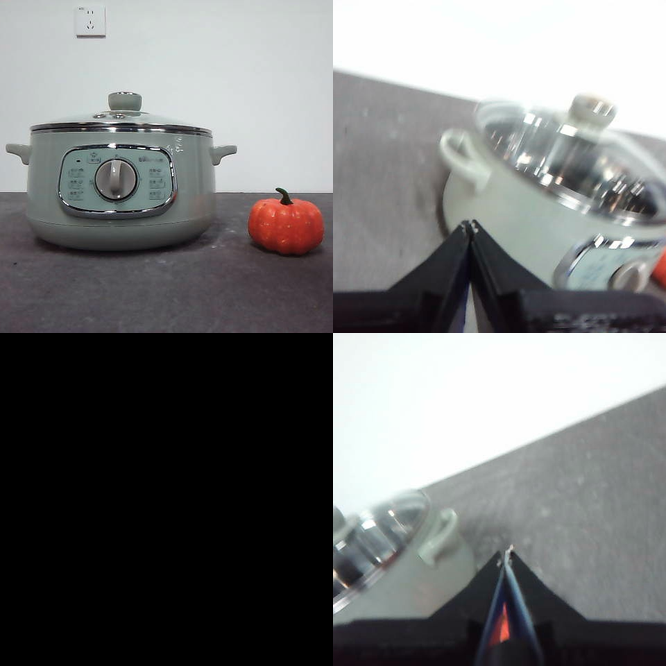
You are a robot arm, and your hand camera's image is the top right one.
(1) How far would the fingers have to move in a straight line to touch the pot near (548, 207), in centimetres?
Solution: The pot near (548, 207) is 14.3 centimetres away.
